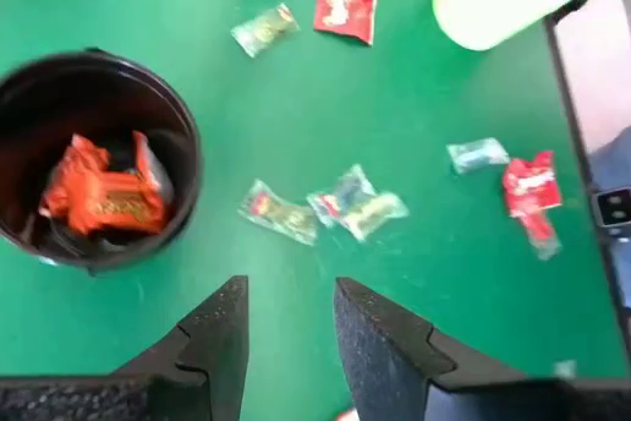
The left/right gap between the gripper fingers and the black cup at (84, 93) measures 14.4 centimetres to the left.
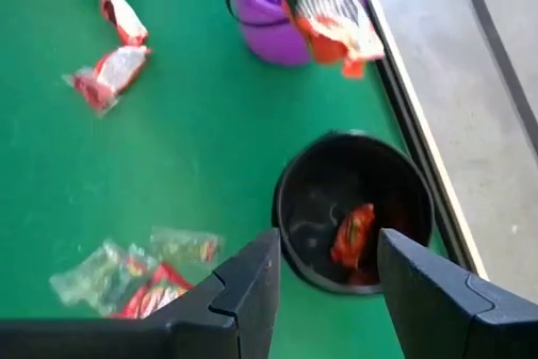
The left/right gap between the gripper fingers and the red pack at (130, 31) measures 22.8 centimetres to the left.
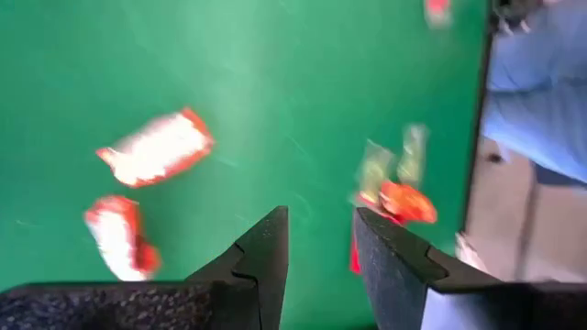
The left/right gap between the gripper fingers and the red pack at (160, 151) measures 12.0 centimetres to the left.
